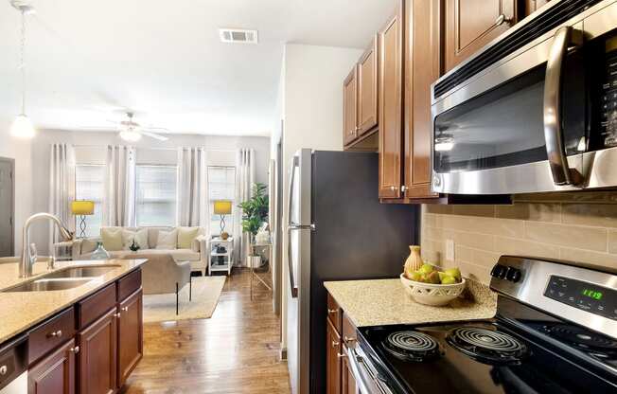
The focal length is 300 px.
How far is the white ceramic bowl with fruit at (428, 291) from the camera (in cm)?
133.6
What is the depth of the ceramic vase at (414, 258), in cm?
157.0
